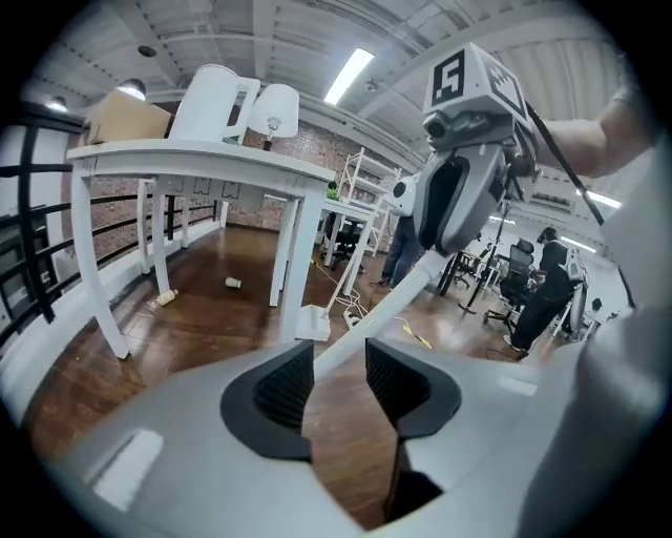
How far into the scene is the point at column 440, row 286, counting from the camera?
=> about 2.43 m
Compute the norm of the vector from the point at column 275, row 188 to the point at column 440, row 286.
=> about 2.91 m
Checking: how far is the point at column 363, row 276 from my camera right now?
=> about 2.08 m
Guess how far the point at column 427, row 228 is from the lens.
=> about 0.14 m
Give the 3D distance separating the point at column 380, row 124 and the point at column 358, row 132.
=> about 0.55 m
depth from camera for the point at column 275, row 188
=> about 0.34 m
